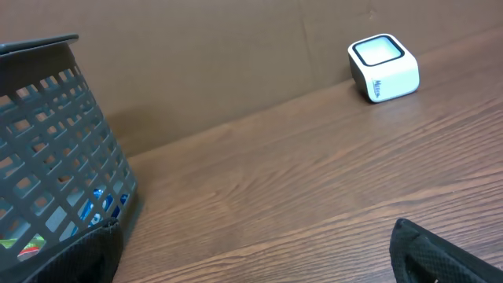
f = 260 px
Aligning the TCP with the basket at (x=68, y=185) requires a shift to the left.
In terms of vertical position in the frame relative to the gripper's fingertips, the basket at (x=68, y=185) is further up.
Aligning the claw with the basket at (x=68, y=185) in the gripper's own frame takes 8.1 in to the left and 3.8 in down.
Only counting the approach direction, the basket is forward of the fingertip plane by 6.4 in.
